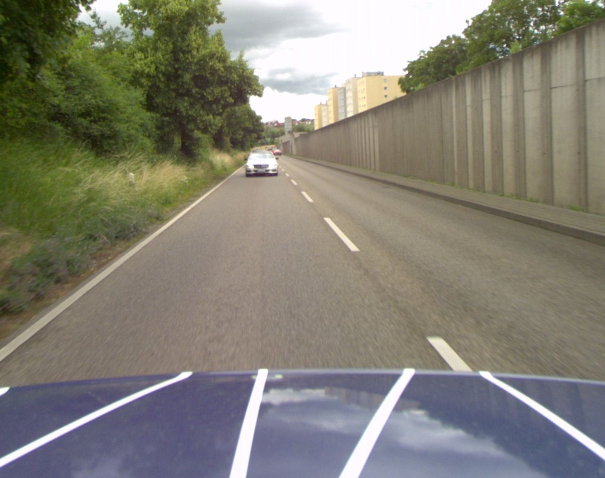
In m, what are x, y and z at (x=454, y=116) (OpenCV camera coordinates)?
(4.50, -3.71, 12.97)

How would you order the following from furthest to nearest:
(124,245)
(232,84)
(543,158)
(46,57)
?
1. (232,84)
2. (543,158)
3. (124,245)
4. (46,57)

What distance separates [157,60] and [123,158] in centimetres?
836

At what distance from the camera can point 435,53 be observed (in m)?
77.2

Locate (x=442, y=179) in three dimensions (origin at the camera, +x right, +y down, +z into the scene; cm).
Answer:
(449, -202, 1447)

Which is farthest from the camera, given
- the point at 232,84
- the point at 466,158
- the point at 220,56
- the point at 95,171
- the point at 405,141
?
the point at 232,84

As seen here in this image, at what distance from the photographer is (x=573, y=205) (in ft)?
28.2

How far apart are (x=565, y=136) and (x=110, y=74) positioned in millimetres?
15010

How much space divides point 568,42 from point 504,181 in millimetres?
3663

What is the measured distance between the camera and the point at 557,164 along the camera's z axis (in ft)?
28.8

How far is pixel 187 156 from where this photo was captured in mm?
22695

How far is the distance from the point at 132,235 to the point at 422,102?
1153 cm

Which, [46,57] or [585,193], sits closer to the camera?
[46,57]

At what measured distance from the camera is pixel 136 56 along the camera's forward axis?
18281 millimetres

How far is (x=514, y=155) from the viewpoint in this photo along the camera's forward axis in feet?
33.4

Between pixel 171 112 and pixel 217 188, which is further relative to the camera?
pixel 171 112

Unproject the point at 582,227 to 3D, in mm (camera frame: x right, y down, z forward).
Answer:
(4703, -271, 7913)

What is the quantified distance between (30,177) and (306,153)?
52705 mm

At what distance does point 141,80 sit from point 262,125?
144ft

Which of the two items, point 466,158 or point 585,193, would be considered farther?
point 466,158

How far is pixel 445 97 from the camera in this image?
13.3m

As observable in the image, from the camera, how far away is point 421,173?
643 inches

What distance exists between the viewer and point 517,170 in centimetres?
1013
